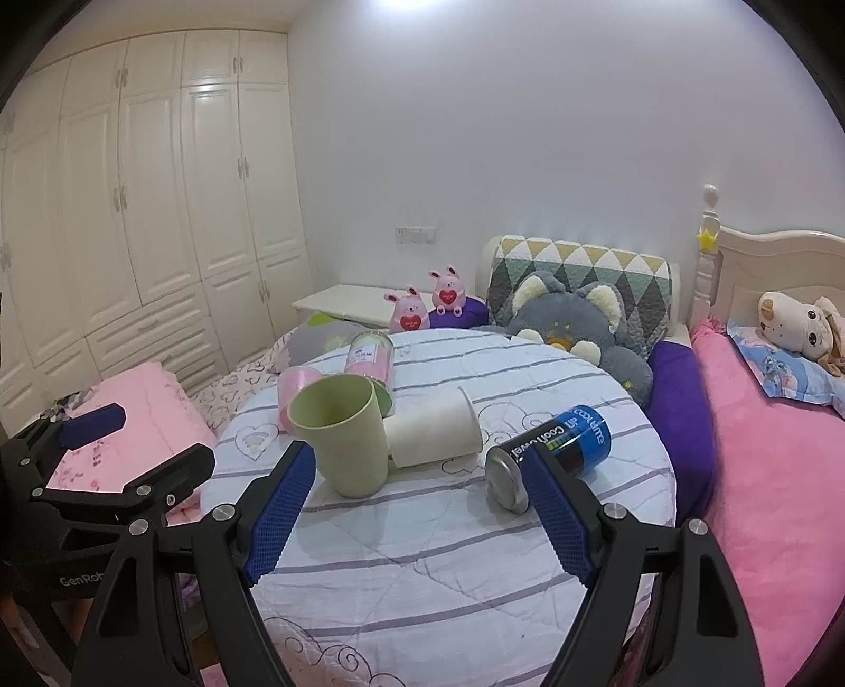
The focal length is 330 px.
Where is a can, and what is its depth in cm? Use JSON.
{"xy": [576, 437], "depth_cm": 25.7}
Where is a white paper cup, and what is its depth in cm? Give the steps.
Pixel: (438, 430)
Endpoints: (427, 401), (438, 460)
Size in the image = √((438 − 427)² + (460 − 401)²) = 60 px
Actual size ≈ 5.9 cm
Distance = focal length × actual size ÷ size in the image = 330 × 5.9 ÷ 60 = 32.5 cm
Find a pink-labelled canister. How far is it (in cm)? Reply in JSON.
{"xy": [294, 378], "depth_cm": 39.3}
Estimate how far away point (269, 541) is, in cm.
7.3
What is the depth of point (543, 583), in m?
0.19
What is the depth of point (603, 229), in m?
1.00
